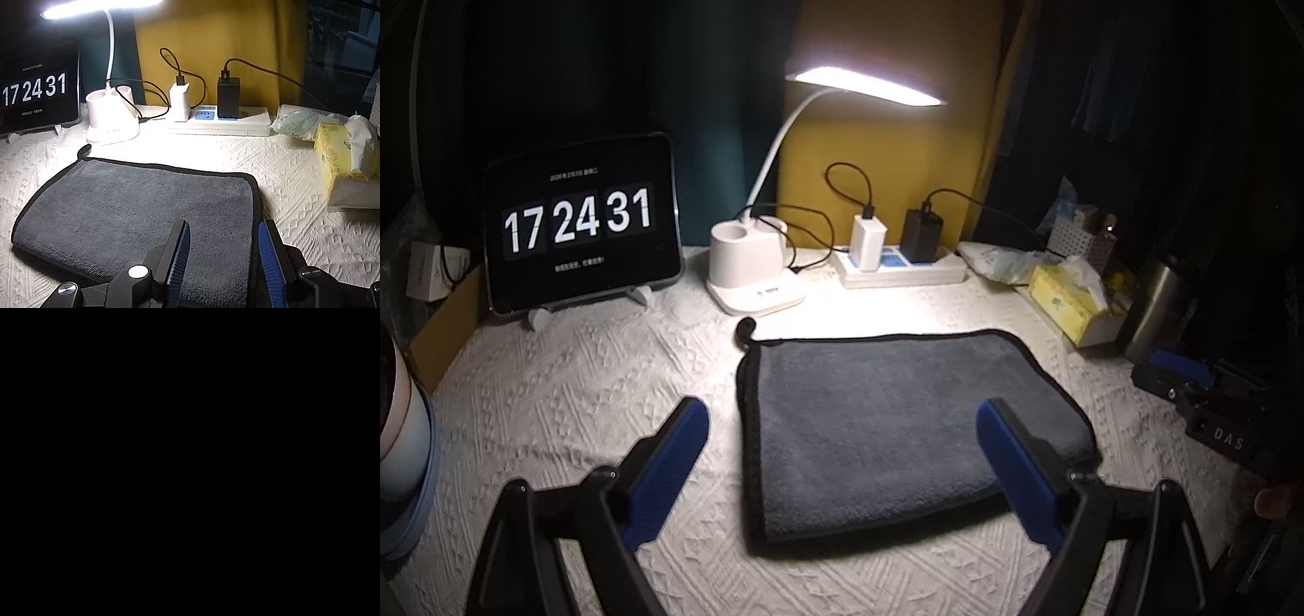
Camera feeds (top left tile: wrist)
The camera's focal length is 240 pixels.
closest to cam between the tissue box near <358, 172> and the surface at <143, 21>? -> tissue box near <358, 172>
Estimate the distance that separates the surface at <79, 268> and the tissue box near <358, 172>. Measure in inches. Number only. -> 12.2
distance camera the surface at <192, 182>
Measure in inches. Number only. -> 12.9
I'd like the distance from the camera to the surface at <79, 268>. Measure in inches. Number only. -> 8.3
